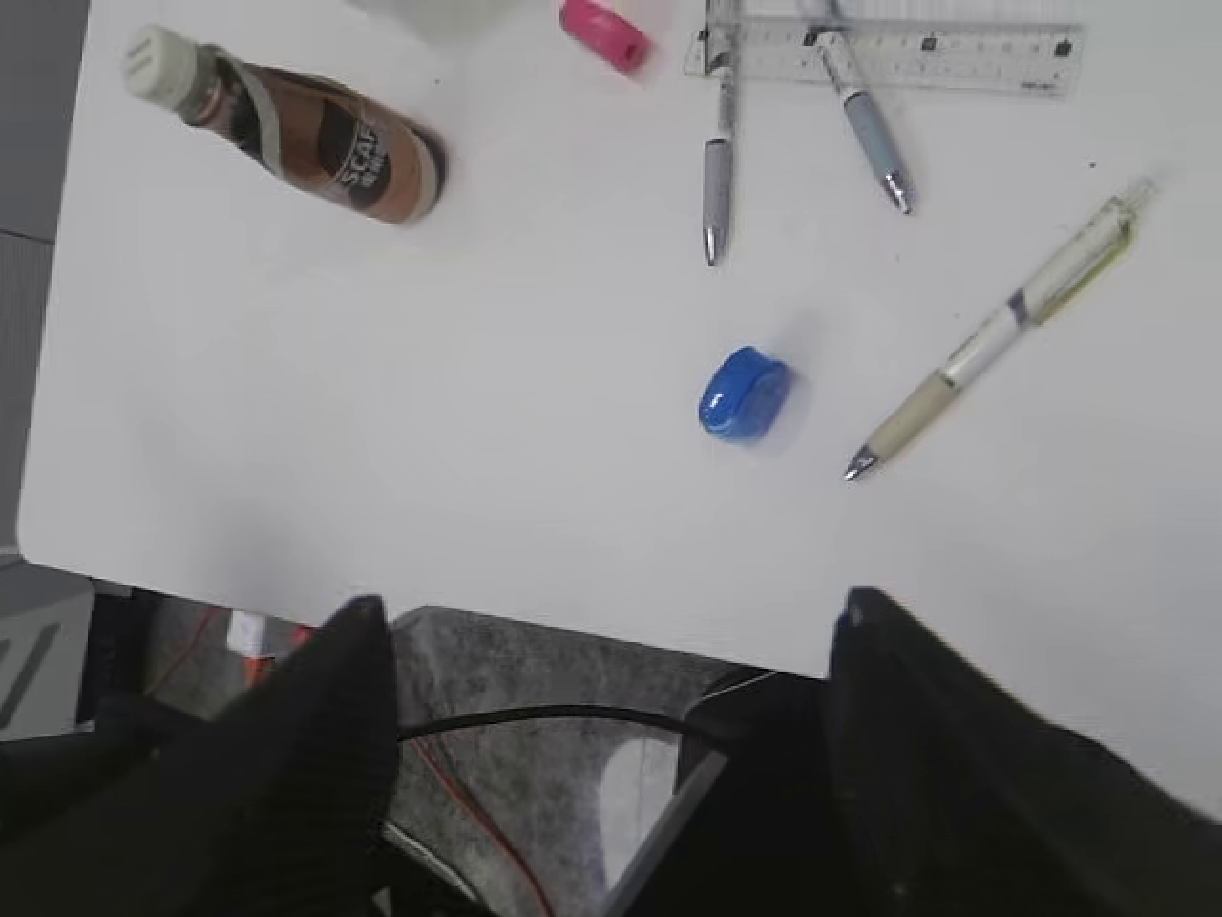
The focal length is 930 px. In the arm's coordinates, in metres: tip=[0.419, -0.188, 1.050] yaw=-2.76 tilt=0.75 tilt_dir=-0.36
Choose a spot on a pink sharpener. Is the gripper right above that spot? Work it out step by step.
Pink sharpener: at (621, 48)
Going straight down, the gripper lands at: (1017, 517)
Error right in the image: about -0.165 m
Error up in the image: about 0.217 m
Image right, in the arm's axes = (cos(yaw), sin(yaw)) = (cos(-2.76), sin(-2.76)) = (-0.928, -0.372)
Image up, in the arm's axes = (-sin(yaw), cos(yaw)) = (0.372, -0.928)
Move = error right * image right + error up * image up = -0.165 * (-0.928, -0.372) + 0.217 * (0.372, -0.928) = (0.234, -0.140) m
Goal = tip + move = (0.419, -0.188) + (0.234, -0.140) = (0.653, -0.328) m
Distance to move = sqrt(0.234^2 + (-0.140)^2) = 0.273 m
Lined up (within 0.02 m)? 0.273 >= 0.02, so no
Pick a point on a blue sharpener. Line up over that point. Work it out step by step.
Blue sharpener: at (745, 396)
Going straight down, the gripper lands at: (1017, 517)
Error right in the image: about -0.096 m
Error up in the image: about 0.048 m
Image right, in the arm's axes = (cos(yaw), sin(yaw)) = (cos(-2.76), sin(-2.76)) = (-0.928, -0.372)
Image up, in the arm's axes = (-sin(yaw), cos(yaw)) = (0.372, -0.928)
Move = error right * image right + error up * image up = -0.096 * (-0.928, -0.372) + 0.048 * (0.372, -0.928) = (0.107, -0.009) m
Goal = tip + move = (0.419, -0.188) + (0.107, -0.009) = (0.526, -0.197) m
Distance to move = sqrt(0.107^2 + (-0.009)^2) = 0.107 m
Lined up before the move (within 0.02 m)? 0.107 >= 0.02, so no
